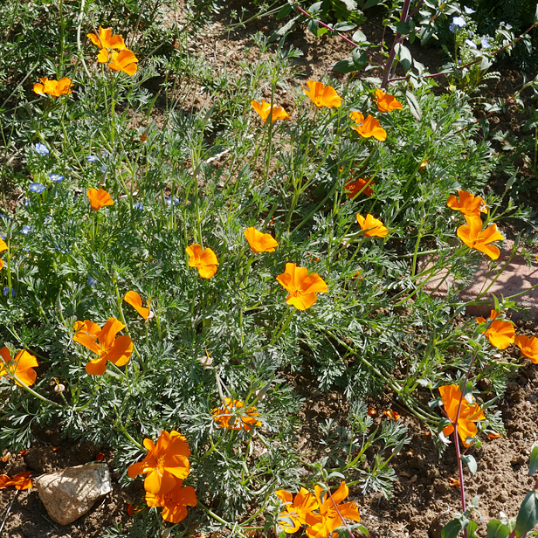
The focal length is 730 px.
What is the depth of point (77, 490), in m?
2.03
